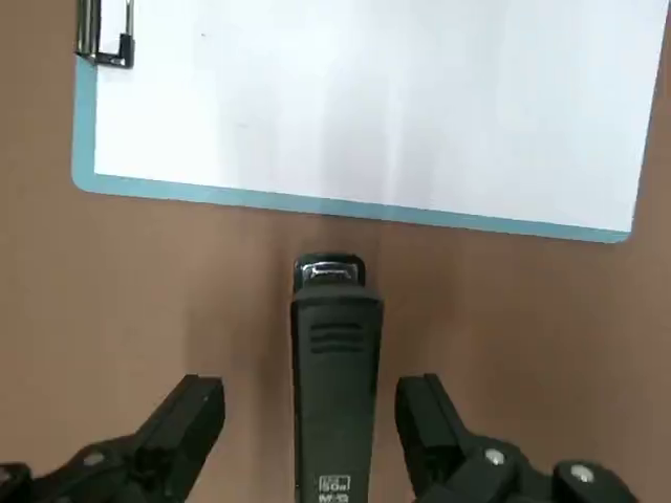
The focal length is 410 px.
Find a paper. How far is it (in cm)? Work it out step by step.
Pixel: (368, 104)
Edges: (74, 94), (649, 122)
Apparent size = sqrt((649 - 74)^2 + (122 - 94)^2) = 576 px
True size: about 31.2 cm
Depth = focal length * true size / apparent size = 410 * 31.2 / 576 = 22.2 cm
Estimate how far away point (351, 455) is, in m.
0.167
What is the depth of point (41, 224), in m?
0.213
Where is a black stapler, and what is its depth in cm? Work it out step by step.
Pixel: (336, 377)
Edges: (293, 377), (376, 377)
Apparent size = 376 - 293 = 83 px
True size: about 3.1 cm
Depth = focal length * true size / apparent size = 410 * 3.1 / 83 = 15.3 cm
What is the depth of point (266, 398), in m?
0.230
